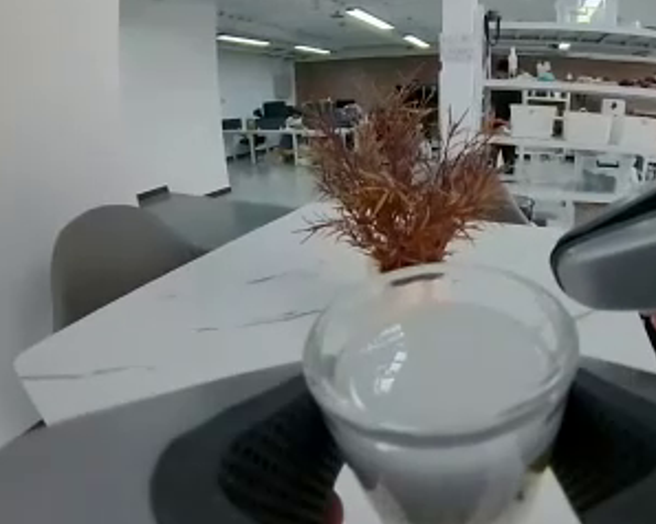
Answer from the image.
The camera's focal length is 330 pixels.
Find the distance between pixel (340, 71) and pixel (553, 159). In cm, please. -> Approximately 397.5 centimetres
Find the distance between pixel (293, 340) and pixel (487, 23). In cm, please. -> Approximately 241.4 centimetres
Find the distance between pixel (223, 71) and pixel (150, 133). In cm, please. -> Approximately 184.7 centimetres
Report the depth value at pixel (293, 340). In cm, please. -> Approximately 39.8 centimetres
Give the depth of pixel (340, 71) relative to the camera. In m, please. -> Approximately 4.874 metres
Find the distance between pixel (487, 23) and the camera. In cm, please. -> Approximately 171.4 centimetres
